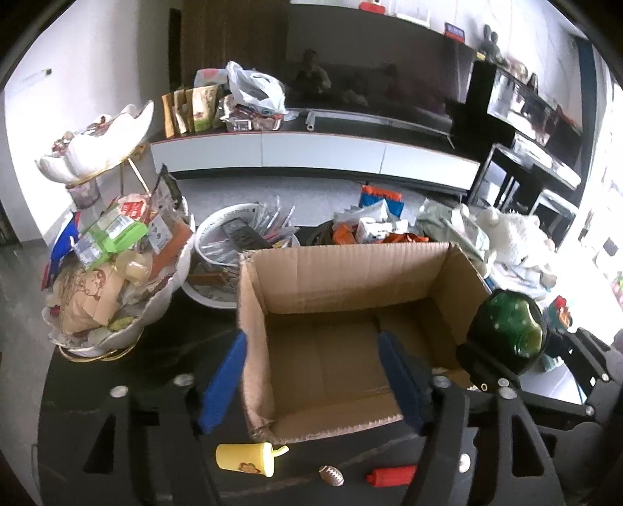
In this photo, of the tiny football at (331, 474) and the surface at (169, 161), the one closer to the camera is the tiny football at (331, 474).
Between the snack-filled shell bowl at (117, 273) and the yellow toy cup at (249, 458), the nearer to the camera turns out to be the yellow toy cup.
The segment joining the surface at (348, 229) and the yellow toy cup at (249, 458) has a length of 12.5 inches.
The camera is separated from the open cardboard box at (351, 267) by 8.9 inches.
